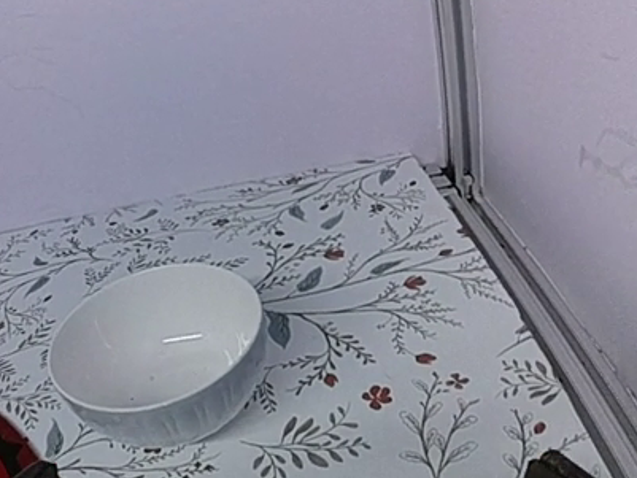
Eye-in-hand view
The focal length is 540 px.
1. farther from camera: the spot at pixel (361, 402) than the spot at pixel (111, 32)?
No
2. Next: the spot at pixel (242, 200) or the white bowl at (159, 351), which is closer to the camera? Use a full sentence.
When the spot at pixel (242, 200) and the white bowl at (159, 351) are compared by distance to the camera, the closer is the white bowl at (159, 351).
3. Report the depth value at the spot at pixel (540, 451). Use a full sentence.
The spot at pixel (540, 451) is at a depth of 23.9 cm.
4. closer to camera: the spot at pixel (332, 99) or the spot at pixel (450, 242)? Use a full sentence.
Of the spot at pixel (450, 242) and the spot at pixel (332, 99), the one nearer the lens is the spot at pixel (450, 242).
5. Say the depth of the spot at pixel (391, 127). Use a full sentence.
The camera sees the spot at pixel (391, 127) at a depth of 54.6 cm.
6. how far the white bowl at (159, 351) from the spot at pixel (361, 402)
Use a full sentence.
A straight line from the white bowl at (159, 351) to the spot at pixel (361, 402) would be 12.0 cm long.
